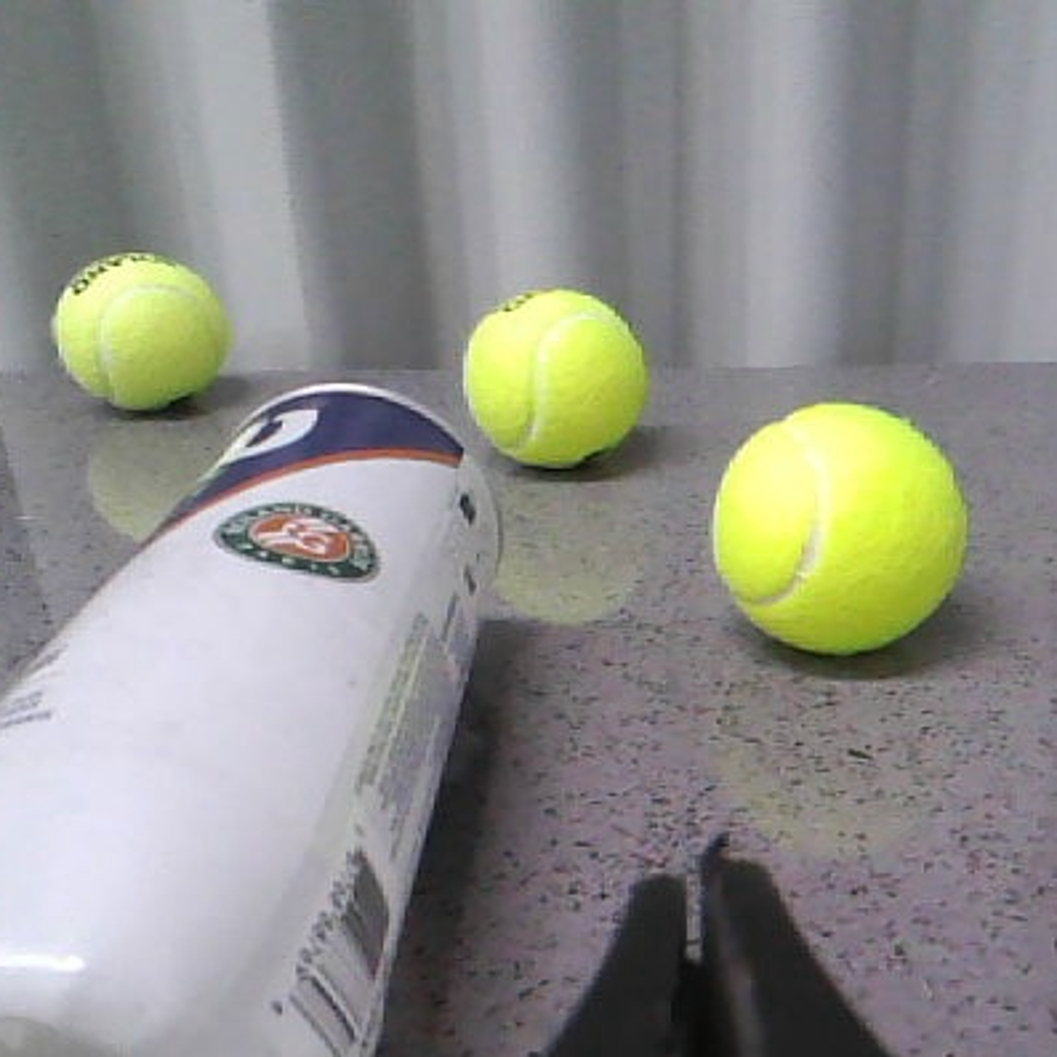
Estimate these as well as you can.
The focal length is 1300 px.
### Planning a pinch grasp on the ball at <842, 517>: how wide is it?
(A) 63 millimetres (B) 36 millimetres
A

